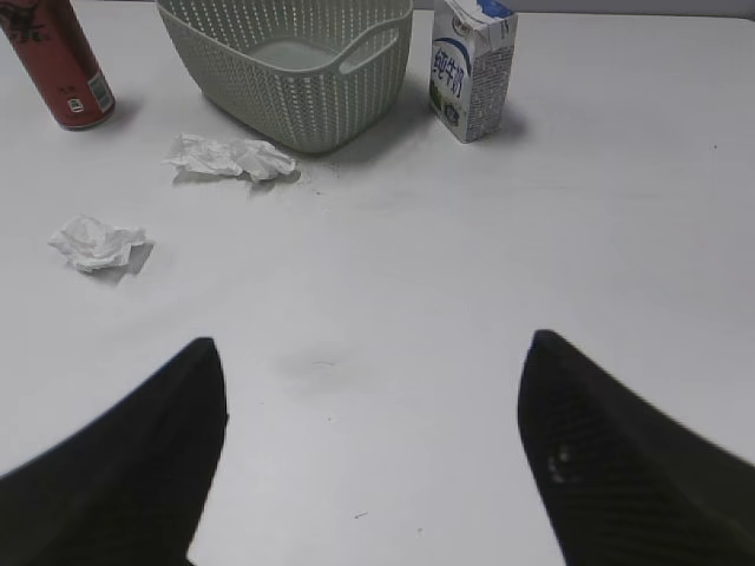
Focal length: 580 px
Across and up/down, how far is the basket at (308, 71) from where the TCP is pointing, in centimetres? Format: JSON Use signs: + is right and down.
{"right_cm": -4.0, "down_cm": -2.6}
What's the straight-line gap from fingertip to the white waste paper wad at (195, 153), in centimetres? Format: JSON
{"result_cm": 40.1}
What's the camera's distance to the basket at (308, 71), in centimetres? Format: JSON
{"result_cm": 41.1}
